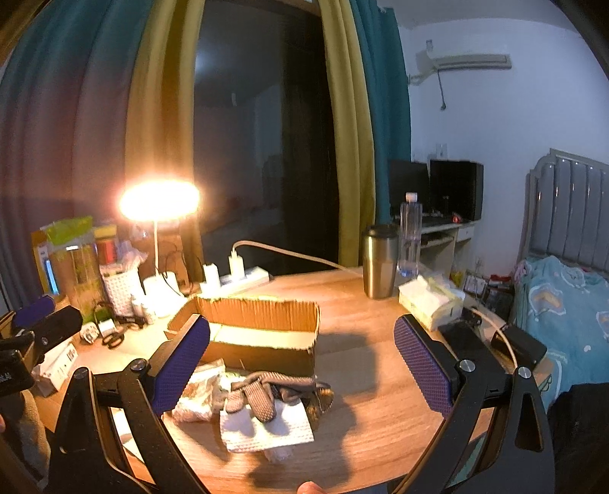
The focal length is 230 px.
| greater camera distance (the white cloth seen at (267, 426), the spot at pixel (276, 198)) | The spot at pixel (276, 198). |
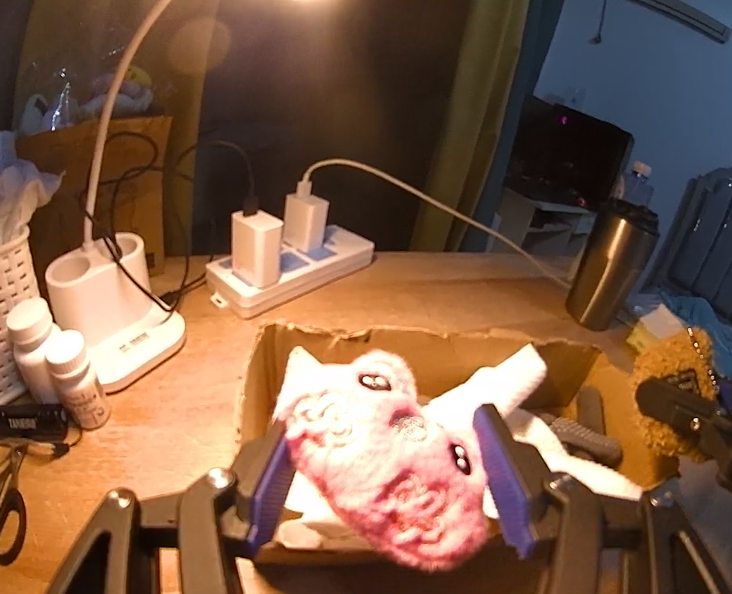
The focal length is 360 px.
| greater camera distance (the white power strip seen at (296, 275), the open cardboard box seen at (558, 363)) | The white power strip. |
